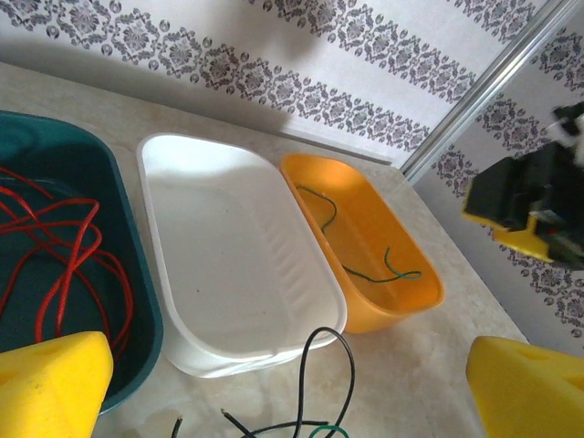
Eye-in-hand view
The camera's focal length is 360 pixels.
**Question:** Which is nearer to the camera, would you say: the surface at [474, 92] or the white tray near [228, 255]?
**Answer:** The white tray near [228, 255] is closest.

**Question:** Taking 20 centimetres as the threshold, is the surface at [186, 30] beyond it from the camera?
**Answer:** Yes.

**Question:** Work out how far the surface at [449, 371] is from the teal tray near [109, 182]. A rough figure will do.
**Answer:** Roughly 43 centimetres.

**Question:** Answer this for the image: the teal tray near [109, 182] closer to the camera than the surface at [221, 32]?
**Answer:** Yes.

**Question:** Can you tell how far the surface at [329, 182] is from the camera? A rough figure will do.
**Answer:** It's about 54 centimetres away.

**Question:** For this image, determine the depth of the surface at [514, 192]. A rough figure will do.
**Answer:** 28 centimetres or so.

